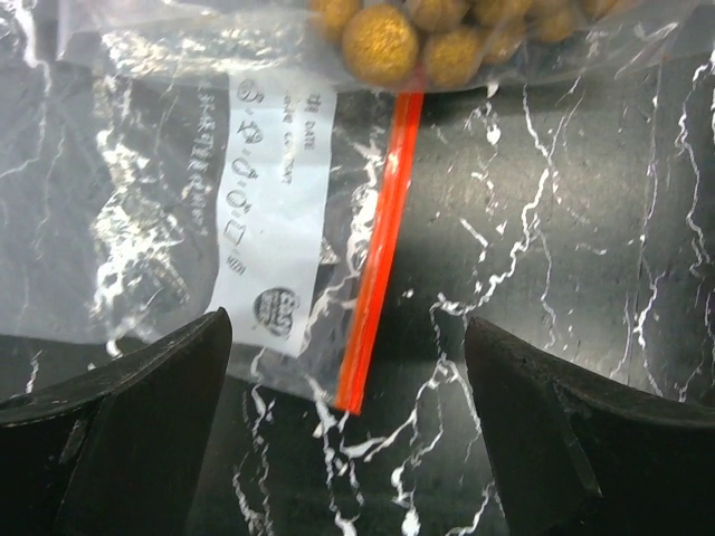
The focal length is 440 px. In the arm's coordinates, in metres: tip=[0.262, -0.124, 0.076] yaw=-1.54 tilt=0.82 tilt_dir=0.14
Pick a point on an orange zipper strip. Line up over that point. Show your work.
Orange zipper strip: at (408, 106)
Where the gripper would land: (360, 303)
Offset right in the picture ≈ 0.021 m
Offset up in the picture ≈ 0.091 m
Picture right, in the arm's axes = (cos(yaw), sin(yaw)) = (cos(-1.54), sin(-1.54)) = (0.031, -1.000)
Picture up, in the arm's axes = (-sin(yaw), cos(yaw)) = (1.000, 0.031)
Move = offset right * picture right + offset up * picture up = 0.021 * (0.031, -1.000) + 0.091 * (1.000, 0.031) = (0.092, -0.018) m
Goal = tip + move = (0.262, -0.124) + (0.092, -0.018) = (0.354, -0.142) m
Distance to move = sqrt(0.092^2 + (-0.018)^2) = 0.094 m
Lined up before the move (within 0.02 m)? 0.094 >= 0.02, so no
